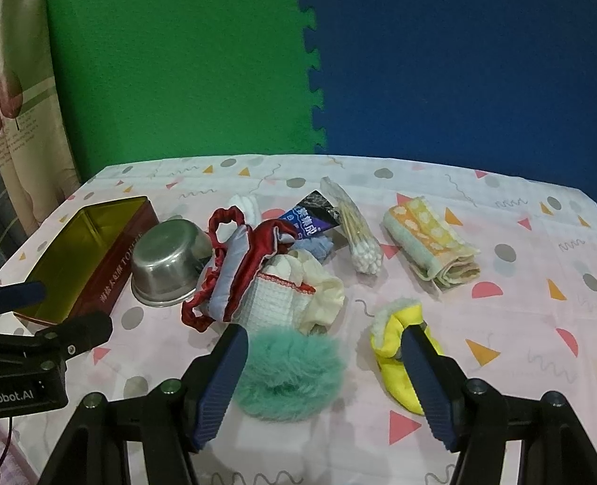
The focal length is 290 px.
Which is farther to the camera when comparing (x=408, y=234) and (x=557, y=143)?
(x=557, y=143)

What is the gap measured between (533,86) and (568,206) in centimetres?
21.9

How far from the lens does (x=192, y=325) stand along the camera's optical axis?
225mm

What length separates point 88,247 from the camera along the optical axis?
0.408 meters

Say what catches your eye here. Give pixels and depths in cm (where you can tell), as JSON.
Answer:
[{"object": "white waffle cloth", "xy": [277, 302], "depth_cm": 20.4}, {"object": "folded orange towel", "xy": [432, 238], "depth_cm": 28.2}, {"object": "steel bowl", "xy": [168, 257], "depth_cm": 29.4}, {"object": "cream sock", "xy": [324, 297], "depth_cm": 24.2}, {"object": "yellow bootie", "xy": [394, 363]}, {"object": "open gold tin", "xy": [78, 245], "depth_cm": 40.8}]

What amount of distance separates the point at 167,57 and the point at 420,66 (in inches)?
19.29

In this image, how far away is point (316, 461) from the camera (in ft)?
0.537

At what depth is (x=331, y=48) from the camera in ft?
1.290

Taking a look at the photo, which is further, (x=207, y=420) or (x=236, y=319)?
(x=236, y=319)

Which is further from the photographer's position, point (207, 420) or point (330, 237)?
point (330, 237)

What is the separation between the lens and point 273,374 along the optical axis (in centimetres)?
17.2

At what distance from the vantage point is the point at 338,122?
48.1 centimetres

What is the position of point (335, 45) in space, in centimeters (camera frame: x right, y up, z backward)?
(5.3, 31.9, -38.7)

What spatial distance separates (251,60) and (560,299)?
0.590 m

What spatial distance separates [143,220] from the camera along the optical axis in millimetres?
377

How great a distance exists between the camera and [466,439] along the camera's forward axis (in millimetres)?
54

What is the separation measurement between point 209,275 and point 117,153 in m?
0.680

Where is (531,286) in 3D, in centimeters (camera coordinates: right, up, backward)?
(25.8, -4.8, -24.2)
